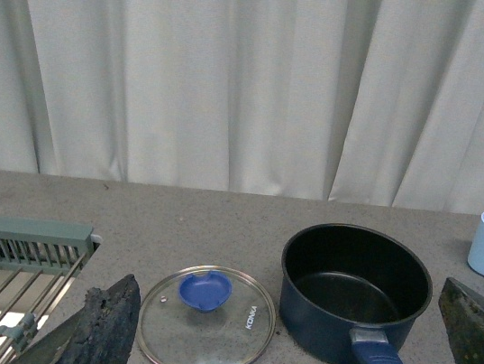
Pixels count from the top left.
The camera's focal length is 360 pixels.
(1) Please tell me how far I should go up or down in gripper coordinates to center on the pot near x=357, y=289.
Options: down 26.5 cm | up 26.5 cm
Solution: down 26.5 cm
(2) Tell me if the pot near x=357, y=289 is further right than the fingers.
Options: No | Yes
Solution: Yes
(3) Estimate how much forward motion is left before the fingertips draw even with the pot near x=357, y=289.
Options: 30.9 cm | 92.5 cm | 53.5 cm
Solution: 30.9 cm
